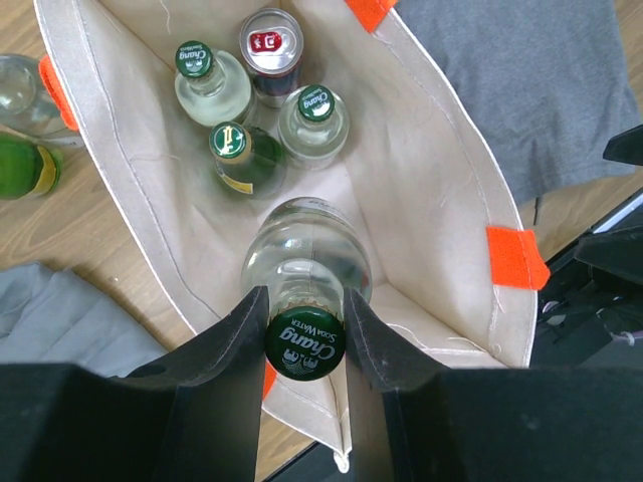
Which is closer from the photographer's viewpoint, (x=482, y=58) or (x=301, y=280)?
(x=301, y=280)

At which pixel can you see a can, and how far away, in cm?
(271, 45), 31.8 cm

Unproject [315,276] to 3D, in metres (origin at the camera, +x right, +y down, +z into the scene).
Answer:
(-0.003, 0.012, 0.152)

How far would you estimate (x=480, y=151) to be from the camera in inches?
8.83

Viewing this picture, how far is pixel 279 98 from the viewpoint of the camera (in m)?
0.41

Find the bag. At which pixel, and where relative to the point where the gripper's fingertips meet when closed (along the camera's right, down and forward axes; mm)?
(432, 191), offset (89, -60, 149)

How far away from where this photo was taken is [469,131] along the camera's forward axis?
22.2 cm

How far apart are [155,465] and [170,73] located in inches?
14.11

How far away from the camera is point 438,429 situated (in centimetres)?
3.1

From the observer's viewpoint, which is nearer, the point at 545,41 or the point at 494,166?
the point at 494,166

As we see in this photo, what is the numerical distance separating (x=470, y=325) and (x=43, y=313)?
0.42 m

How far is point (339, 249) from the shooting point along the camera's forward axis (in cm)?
17.2

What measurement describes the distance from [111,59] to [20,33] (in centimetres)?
31.4

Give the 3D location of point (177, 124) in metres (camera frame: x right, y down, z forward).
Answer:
(-0.130, -0.108, 0.347)

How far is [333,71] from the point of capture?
1.228ft

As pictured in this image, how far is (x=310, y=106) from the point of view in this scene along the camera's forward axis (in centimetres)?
29.0

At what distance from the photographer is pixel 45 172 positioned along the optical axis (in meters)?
0.41

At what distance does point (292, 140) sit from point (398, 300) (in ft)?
0.62

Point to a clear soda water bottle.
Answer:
(306, 256)

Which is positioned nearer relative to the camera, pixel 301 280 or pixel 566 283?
pixel 301 280
